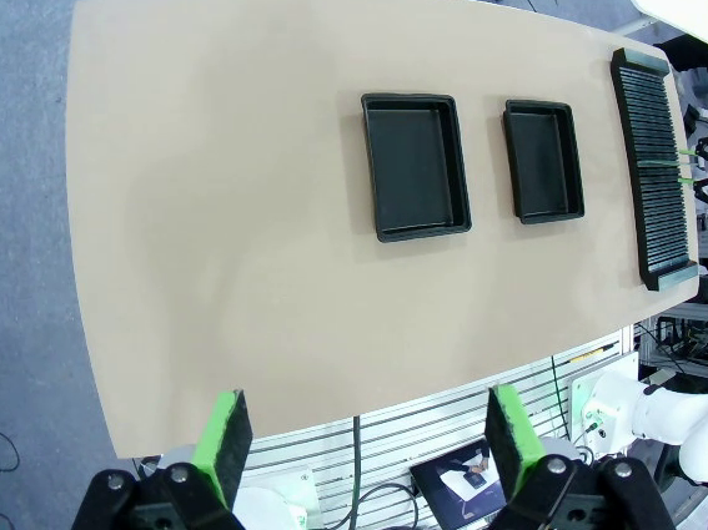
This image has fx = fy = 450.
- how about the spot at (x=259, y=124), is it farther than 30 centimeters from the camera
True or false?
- true
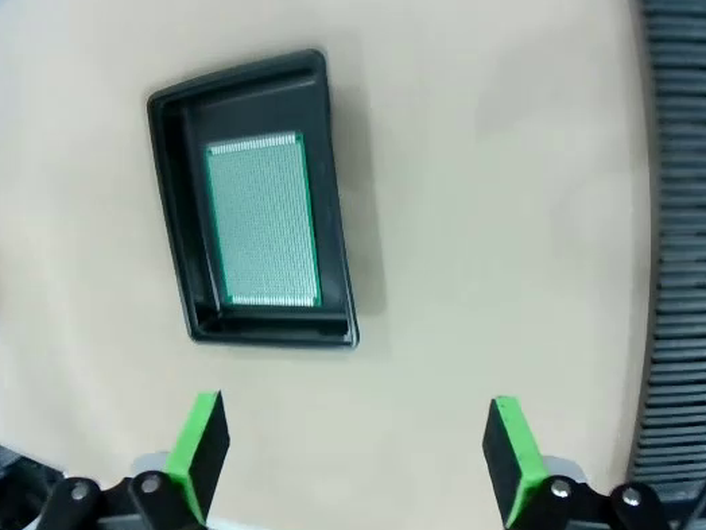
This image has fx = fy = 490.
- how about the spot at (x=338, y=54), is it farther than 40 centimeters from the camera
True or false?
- false
